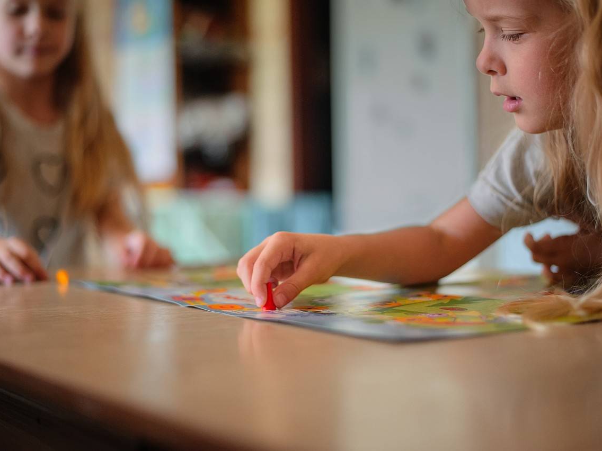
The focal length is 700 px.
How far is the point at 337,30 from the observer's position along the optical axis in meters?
3.32

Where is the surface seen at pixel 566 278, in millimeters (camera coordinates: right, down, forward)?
(305, 61, 807)

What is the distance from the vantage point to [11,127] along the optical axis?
1.36 meters

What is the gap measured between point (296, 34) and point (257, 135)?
1.78 feet

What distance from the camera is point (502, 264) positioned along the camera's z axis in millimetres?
2158

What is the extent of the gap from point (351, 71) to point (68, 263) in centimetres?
205

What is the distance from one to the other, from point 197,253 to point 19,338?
2.91 m

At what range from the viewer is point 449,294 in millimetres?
732

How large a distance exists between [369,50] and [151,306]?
269 cm

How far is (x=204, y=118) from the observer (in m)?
3.54

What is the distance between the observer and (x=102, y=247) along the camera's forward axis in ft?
5.07

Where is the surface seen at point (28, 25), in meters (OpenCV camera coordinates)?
(-0.49, -0.36, 1.27)

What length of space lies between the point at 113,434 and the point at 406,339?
8.0 inches

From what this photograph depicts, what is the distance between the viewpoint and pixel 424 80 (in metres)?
2.96

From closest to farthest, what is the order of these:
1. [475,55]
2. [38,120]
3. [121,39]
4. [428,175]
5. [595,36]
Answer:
[595,36]
[38,120]
[475,55]
[428,175]
[121,39]

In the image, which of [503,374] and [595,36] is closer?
[503,374]

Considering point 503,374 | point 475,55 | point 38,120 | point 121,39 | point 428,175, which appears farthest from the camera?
point 121,39

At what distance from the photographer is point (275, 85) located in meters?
3.51

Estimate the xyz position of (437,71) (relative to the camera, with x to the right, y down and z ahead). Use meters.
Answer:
(0.57, -0.64, 2.90)

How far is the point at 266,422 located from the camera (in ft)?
0.94

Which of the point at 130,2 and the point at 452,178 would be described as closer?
the point at 452,178

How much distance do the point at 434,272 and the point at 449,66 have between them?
7.19 ft

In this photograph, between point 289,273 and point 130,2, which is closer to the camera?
point 289,273
